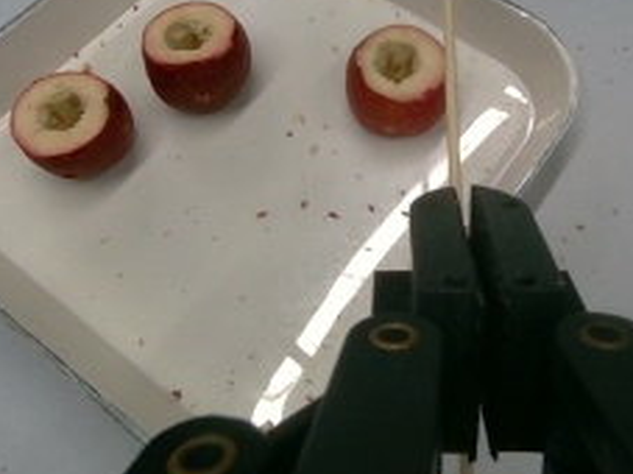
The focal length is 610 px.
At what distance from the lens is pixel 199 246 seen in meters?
0.17

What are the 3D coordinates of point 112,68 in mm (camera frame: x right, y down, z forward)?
(-63, -53, 198)

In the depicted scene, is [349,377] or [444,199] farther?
[444,199]

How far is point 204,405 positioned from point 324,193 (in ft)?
0.21

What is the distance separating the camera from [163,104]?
0.19 m

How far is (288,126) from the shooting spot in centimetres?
18.2

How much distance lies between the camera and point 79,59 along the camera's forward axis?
0.20 meters

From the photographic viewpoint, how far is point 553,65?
16.6 centimetres

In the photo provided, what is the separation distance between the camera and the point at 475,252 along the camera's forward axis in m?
0.09

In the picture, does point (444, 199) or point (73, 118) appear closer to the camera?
point (444, 199)

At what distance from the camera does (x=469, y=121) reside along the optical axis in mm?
176

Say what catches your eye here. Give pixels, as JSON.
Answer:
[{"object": "thin wooden skewer", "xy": [450, 37]}]

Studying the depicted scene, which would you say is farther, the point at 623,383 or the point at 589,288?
the point at 589,288

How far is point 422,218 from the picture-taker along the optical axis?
92 mm

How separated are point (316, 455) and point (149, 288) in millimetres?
122

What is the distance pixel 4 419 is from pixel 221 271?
0.06 metres

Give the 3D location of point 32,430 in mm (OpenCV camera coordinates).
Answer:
(-69, 47, 161)

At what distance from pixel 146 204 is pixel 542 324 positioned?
131 mm
